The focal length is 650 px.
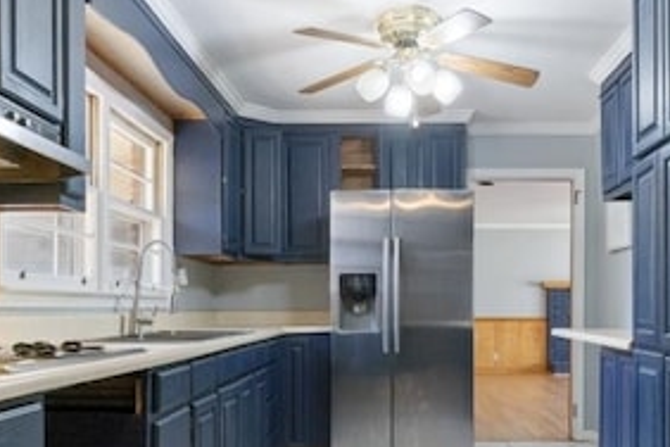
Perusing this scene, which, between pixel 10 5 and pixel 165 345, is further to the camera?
pixel 165 345

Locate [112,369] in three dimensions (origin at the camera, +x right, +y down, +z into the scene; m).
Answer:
(-0.55, 0.38, 1.66)

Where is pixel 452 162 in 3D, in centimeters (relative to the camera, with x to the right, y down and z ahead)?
(84, -40, 456)

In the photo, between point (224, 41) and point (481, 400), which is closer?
point (224, 41)

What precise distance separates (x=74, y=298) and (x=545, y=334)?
27.3ft

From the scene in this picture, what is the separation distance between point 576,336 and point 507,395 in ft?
13.3

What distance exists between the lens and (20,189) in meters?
2.29

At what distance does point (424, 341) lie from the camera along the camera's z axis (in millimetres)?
3933

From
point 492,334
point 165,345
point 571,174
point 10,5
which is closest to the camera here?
point 10,5

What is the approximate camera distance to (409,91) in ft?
10.4

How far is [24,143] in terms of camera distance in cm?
184

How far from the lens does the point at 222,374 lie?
8.98ft

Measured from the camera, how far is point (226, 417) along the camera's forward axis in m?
2.79

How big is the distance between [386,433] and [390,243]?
3.86ft

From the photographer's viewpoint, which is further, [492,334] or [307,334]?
[492,334]

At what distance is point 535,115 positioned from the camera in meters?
4.66

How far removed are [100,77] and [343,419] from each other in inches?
89.9

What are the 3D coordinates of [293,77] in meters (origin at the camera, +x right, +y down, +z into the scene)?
(-0.22, -0.83, 4.05)

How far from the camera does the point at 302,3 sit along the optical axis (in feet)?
10.3

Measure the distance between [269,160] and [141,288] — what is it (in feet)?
4.76

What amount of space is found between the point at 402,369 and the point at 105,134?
2.09 meters

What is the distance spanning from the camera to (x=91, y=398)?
197 centimetres

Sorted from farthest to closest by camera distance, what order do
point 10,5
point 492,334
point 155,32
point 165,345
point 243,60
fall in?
point 492,334 > point 243,60 > point 155,32 > point 165,345 > point 10,5
